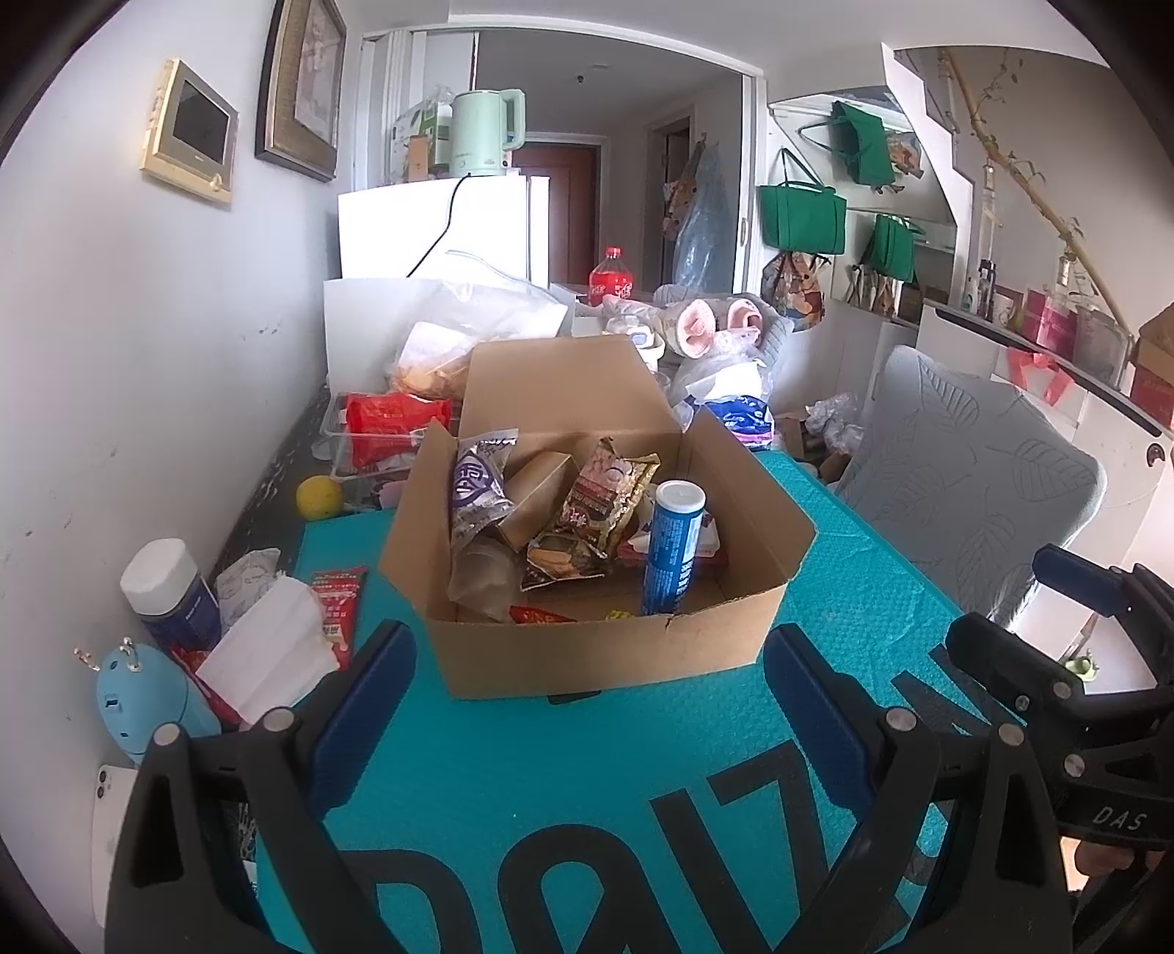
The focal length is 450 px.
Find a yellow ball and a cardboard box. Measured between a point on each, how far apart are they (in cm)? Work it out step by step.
Yellow ball: at (320, 494), depth ≈ 44.2 cm
Cardboard box: at (544, 481), depth ≈ 40.4 cm
Difference across the image ≈ 25.9 cm
Depth difference = 44.2 - 40.4 = 3.8 cm
Distance = √(difference across the image² + depth difference²) = √(25.9² + 3.8²) = 26.2 cm
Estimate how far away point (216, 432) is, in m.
0.446
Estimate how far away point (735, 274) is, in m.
1.817
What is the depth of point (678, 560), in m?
0.261
